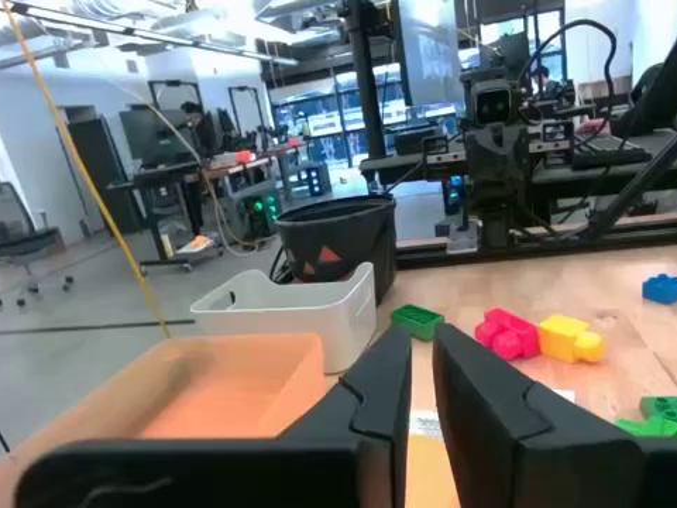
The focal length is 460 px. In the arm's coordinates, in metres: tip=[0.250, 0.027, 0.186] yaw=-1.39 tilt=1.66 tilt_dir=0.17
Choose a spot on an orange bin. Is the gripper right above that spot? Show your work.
Orange bin: at (224, 387)
Where the gripper would land: below the picture
Offset right in the picture ≈ -0.201 m
Offset up in the picture ≈ 0.328 m
Picture right, in the arm's axes = (cos(yaw), sin(yaw)) = (cos(-1.39), sin(-1.39)) = (0.180, -0.984)
Picture up, in the arm's axes = (-sin(yaw), cos(yaw)) = (0.984, 0.180)
Move = offset right × picture right + offset up × picture up = -0.201 × (0.180, -0.984) + 0.328 × (0.984, 0.180) = (0.287, 0.257) m
Goal = tip + move = (0.250, 0.027) + (0.287, 0.257) = (0.537, 0.284) m
Distance to move = √(0.287² + 0.257²) = 0.385 m
Lined up (within 0.02 m)? 0.385 ≥ 0.02, so no
